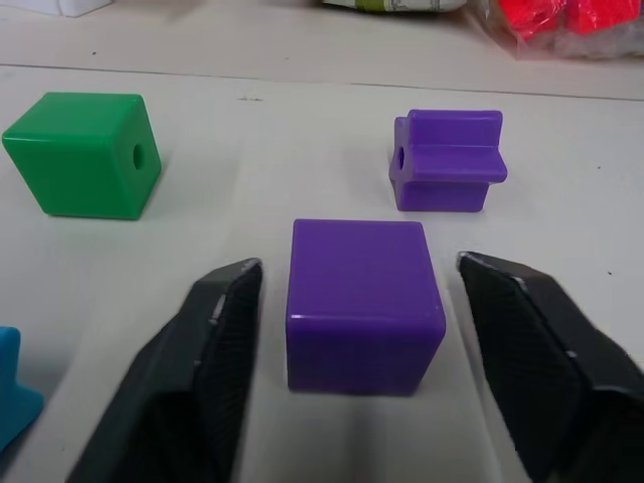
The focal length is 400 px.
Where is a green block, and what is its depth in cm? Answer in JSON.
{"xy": [86, 151], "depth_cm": 11.0}
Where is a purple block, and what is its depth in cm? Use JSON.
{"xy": [362, 303], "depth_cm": 7.7}
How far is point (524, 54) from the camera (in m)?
0.264
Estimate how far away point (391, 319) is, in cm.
7.4
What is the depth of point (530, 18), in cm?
24.4
